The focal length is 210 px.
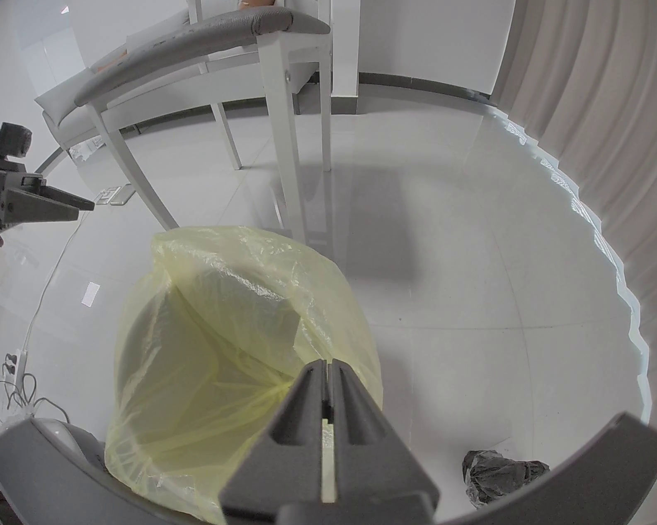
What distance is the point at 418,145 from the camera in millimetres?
786

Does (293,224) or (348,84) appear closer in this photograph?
(293,224)

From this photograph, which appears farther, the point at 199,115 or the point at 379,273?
the point at 199,115

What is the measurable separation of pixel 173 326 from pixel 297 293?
0.138 meters

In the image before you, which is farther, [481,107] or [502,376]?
[481,107]

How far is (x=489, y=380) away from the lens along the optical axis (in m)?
0.333

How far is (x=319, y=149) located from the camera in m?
0.765

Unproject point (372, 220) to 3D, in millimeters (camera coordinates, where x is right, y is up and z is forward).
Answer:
(115, 112, 557)

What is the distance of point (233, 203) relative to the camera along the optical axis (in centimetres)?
60.7

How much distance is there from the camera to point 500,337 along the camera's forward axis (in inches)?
14.85

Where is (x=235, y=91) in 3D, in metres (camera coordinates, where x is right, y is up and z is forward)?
(-0.108, 0.196, 0.192)

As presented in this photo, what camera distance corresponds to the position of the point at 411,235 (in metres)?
0.526

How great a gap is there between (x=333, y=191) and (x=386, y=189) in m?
0.164

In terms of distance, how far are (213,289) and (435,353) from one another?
397 mm

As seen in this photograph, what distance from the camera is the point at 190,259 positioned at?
16.1 centimetres

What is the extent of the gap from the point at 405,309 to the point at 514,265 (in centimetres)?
35.5

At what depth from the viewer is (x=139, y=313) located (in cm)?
14.9

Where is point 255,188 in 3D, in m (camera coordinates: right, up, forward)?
(-0.234, 0.237, 0.645)

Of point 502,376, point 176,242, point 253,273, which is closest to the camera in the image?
point 253,273

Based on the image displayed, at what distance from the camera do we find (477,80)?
111.5cm

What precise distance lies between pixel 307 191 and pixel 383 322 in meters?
0.436

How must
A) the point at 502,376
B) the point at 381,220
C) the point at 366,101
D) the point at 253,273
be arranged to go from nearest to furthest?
the point at 253,273, the point at 502,376, the point at 381,220, the point at 366,101

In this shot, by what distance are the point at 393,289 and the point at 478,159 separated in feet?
2.511
